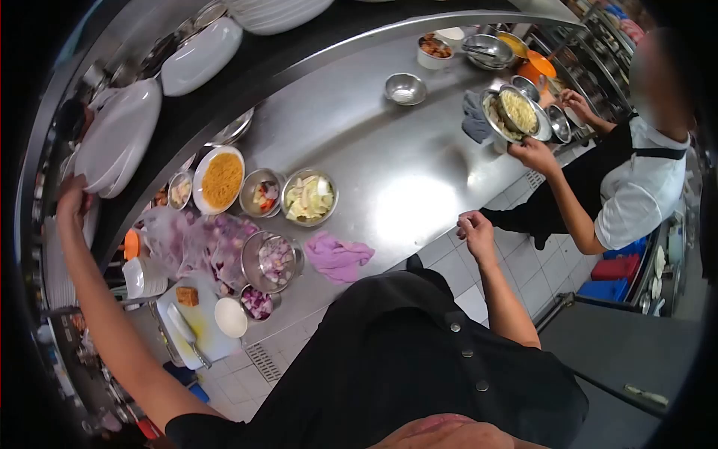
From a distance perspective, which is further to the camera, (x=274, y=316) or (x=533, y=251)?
(x=533, y=251)

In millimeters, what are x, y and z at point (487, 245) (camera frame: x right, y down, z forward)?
(272, 41, 473)

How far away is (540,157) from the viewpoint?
0.44 metres

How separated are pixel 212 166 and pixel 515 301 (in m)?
1.02

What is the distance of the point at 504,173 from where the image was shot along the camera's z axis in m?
0.77

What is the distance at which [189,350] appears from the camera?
24.75 inches

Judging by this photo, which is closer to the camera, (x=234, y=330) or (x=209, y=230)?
(x=234, y=330)

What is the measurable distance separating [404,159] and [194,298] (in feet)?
3.03

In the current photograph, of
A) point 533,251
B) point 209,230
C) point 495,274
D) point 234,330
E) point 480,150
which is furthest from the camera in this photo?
point 533,251

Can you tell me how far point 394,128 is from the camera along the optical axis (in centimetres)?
75.3

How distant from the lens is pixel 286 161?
0.76 m

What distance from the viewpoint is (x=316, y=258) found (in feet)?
2.16

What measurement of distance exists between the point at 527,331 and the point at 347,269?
0.52 metres

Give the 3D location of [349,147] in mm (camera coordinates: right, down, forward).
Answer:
(-62, -272, 749)

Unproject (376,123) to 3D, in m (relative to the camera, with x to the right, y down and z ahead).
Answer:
(0.031, -0.364, 0.753)

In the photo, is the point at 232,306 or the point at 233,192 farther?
the point at 233,192

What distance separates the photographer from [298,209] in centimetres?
67.8

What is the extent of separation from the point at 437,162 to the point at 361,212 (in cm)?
32.3

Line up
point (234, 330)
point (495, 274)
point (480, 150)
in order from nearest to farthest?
point (495, 274) → point (234, 330) → point (480, 150)

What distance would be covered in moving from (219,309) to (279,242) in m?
0.31

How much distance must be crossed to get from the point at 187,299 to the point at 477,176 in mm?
1169

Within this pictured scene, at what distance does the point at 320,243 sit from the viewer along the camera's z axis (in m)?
0.67

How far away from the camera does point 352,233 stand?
71.4cm
